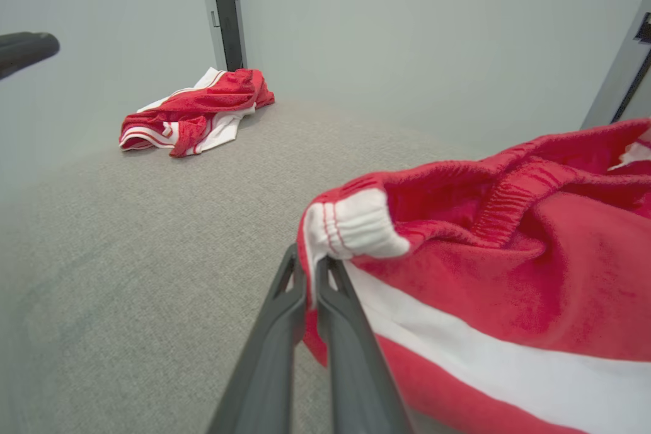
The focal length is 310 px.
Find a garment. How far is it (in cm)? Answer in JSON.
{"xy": [186, 123], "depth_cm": 35.6}
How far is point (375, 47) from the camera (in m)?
0.71
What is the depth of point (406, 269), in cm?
13.4
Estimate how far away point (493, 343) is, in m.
0.14
